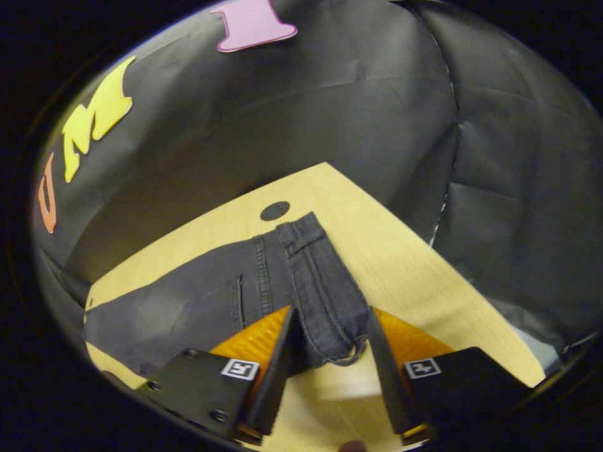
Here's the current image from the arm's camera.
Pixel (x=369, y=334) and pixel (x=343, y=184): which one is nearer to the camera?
pixel (x=369, y=334)
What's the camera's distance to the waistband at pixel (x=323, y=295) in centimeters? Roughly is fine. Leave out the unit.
14
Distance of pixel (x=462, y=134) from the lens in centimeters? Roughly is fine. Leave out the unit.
37
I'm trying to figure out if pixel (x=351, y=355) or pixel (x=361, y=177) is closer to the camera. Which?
pixel (x=351, y=355)
